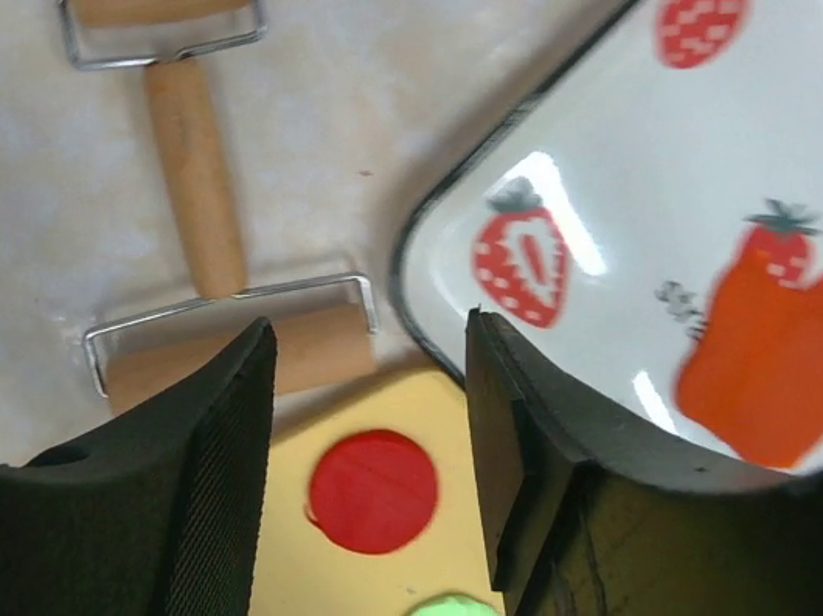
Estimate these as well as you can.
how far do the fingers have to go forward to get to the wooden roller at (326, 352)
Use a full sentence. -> Moving straight along its axis, the tool tip reaches the level of the wooden roller at (326, 352) after 0.060 meters.
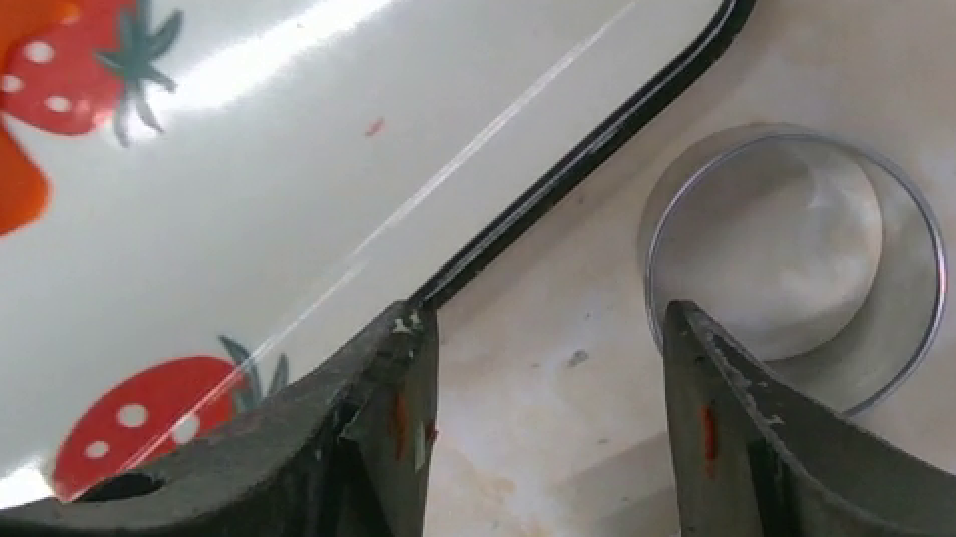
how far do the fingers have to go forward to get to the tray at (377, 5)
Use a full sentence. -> Moving straight along its axis, the tool tip reaches the level of the tray at (377, 5) after 0.094 meters.
